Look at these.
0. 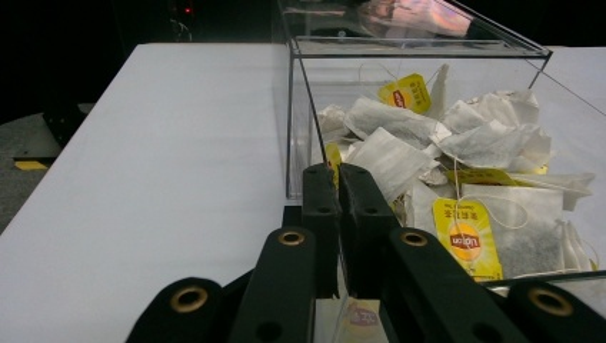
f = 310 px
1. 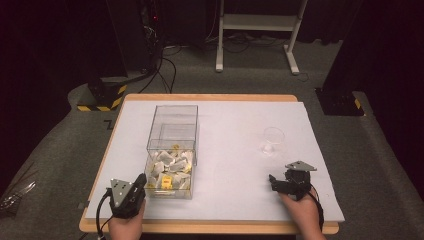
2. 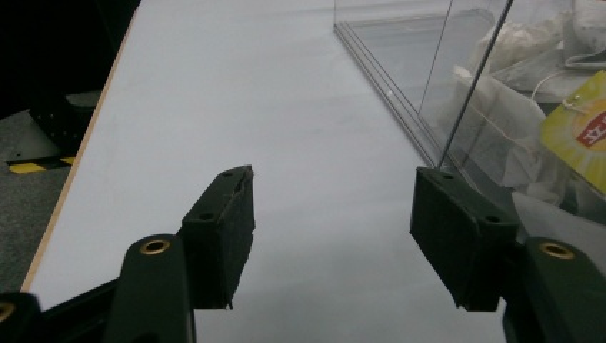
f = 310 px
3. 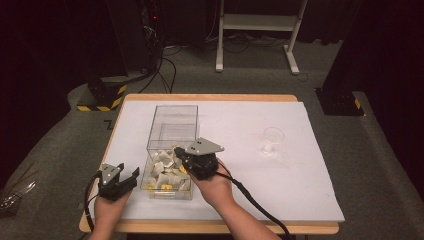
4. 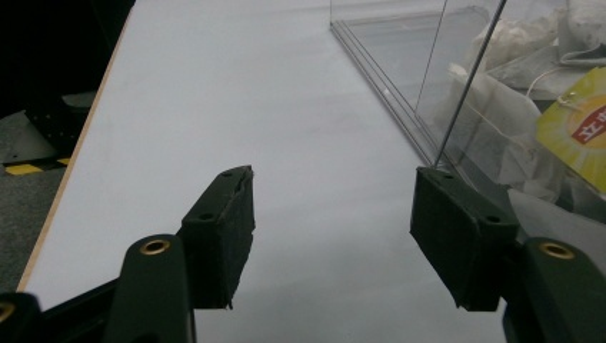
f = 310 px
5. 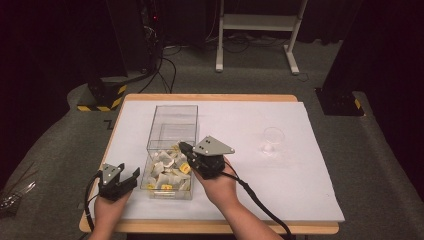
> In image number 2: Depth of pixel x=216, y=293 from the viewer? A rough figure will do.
about 0.07 m
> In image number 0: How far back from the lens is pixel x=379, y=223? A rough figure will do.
about 0.08 m
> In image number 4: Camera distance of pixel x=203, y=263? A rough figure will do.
about 0.07 m
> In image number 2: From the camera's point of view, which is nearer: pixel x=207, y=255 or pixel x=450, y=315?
pixel x=207, y=255
